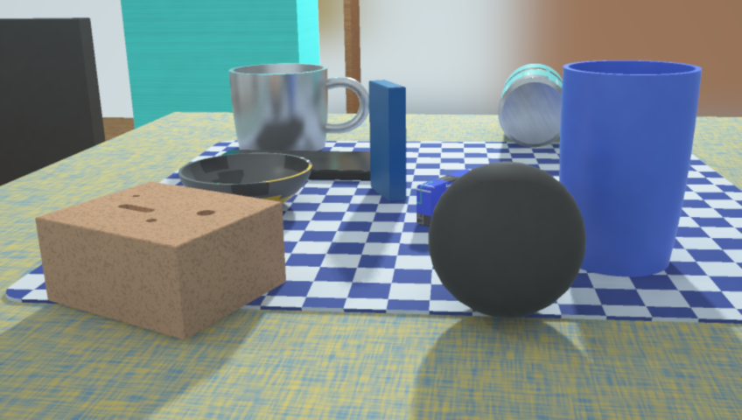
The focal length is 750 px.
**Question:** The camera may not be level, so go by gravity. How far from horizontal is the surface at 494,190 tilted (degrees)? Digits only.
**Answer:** 36

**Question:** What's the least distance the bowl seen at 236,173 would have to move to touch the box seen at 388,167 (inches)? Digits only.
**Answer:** 2.0

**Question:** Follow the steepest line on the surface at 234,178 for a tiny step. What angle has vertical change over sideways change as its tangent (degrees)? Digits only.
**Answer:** 45

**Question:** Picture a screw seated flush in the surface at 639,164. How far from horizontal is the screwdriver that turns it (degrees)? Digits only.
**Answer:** 2

